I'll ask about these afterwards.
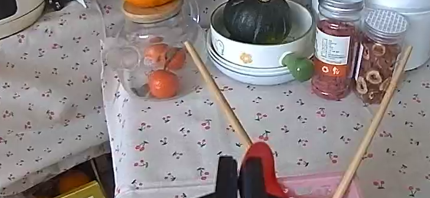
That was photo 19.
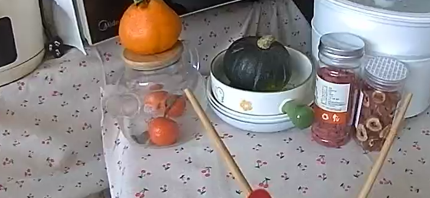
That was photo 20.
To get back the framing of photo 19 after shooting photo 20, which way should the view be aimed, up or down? down
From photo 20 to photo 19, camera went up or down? down
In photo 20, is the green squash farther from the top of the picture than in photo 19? yes
